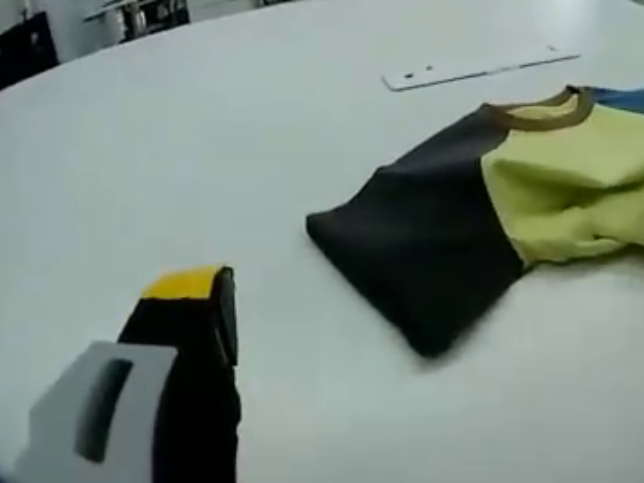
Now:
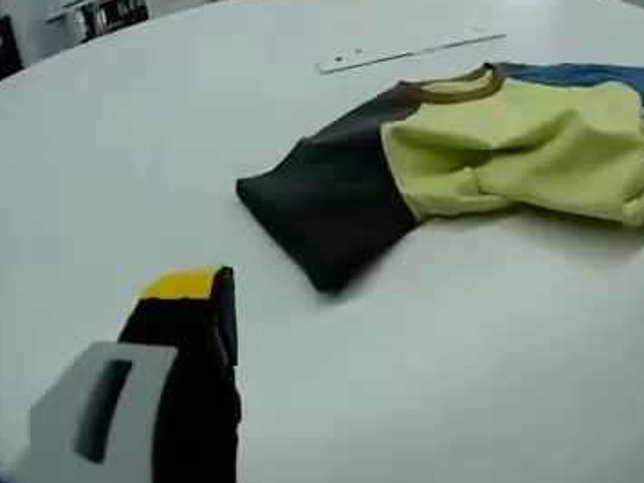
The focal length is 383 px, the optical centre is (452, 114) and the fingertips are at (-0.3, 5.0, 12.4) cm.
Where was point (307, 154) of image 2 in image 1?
[387, 186]
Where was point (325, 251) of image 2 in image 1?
[422, 304]
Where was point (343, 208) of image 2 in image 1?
[440, 252]
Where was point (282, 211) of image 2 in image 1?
[364, 254]
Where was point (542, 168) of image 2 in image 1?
out of view
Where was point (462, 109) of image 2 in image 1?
[555, 138]
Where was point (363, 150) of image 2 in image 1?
[451, 184]
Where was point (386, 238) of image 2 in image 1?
[493, 289]
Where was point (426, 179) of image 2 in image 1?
[532, 219]
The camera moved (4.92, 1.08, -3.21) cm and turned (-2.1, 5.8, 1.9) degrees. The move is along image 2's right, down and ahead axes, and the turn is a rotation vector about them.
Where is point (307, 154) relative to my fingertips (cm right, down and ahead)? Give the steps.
In image 1: (387, 186)
Lens distortion: too large to triangulate
Depth: about 30.3 cm
Right of the camera: about -12.1 cm
Down from the camera: about 3.3 cm
Offset = (right, down, depth) - fingertips = (-12.1, 3.3, 30.3) - (-0.3, 5.0, 12.4) = (-11.8, -1.7, 17.9) cm
Between the fingers? no
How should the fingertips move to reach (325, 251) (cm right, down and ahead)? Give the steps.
In image 1: (422, 304)
Lens distortion: too large to triangulate
Depth: about 21.7 cm
Right of the camera: about -7.8 cm
Down from the camera: about 8.5 cm
Offset = (right, down, depth) - fingertips = (-7.8, 8.5, 21.7) - (-0.3, 5.0, 12.4) = (-7.5, 3.5, 9.3) cm
Between the fingers? no
